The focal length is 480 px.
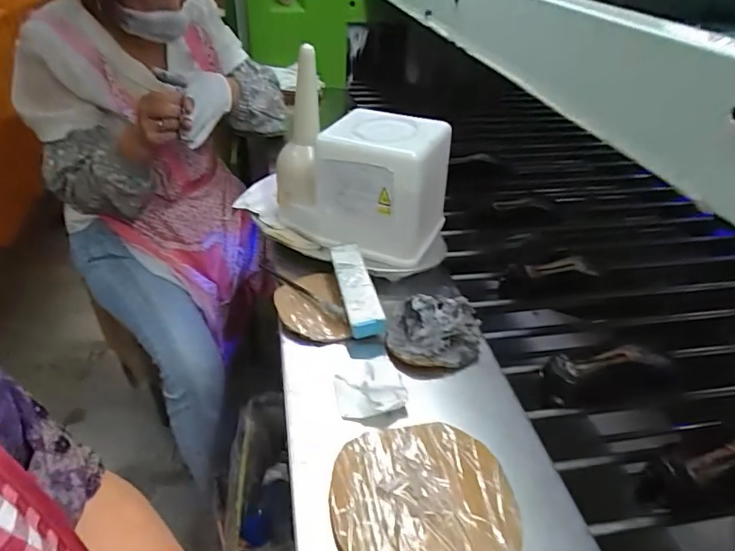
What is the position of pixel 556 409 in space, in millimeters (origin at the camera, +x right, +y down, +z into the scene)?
(214, 152, 541)

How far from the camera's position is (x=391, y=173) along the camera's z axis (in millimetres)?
584

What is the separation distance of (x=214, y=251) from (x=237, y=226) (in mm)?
77

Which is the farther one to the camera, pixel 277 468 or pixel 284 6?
pixel 284 6

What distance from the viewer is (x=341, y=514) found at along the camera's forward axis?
1.263ft

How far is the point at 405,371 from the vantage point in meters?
0.533

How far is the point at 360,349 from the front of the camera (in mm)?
558

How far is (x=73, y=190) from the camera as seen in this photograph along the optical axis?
34.78 inches

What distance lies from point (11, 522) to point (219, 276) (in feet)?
3.055

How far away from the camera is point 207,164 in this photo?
1042mm

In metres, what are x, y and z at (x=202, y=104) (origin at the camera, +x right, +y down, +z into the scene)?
(-0.288, -0.300, 0.842)

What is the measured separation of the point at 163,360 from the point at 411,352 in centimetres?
58.0

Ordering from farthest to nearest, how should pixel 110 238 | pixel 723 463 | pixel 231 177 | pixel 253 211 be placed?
pixel 231 177, pixel 110 238, pixel 253 211, pixel 723 463

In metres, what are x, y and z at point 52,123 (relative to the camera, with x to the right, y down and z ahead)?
(-0.552, -0.267, 0.838)

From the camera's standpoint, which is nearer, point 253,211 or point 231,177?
point 253,211

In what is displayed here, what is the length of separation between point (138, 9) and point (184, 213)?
38.5cm

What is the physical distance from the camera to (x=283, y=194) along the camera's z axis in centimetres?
72.1

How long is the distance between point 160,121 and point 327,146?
0.324 m

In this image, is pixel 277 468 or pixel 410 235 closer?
pixel 410 235

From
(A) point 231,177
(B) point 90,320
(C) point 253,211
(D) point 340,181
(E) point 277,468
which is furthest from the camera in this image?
(B) point 90,320

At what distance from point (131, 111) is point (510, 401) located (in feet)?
2.569

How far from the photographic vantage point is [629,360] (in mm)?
569

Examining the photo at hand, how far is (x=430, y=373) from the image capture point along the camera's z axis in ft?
1.763
